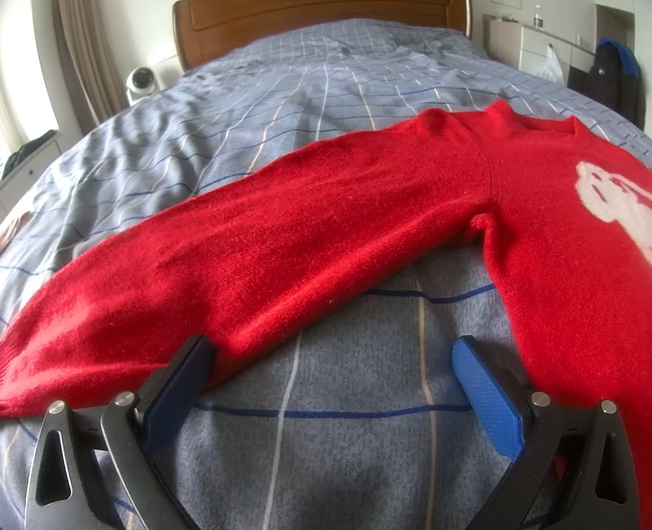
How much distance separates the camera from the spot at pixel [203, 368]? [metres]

0.084 m

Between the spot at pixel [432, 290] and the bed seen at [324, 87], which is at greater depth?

The bed seen at [324, 87]

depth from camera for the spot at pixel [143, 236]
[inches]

5.1 in

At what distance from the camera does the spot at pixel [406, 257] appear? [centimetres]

10.2 cm

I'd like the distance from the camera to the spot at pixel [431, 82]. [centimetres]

34.9 cm

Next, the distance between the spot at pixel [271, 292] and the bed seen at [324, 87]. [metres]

0.371 m

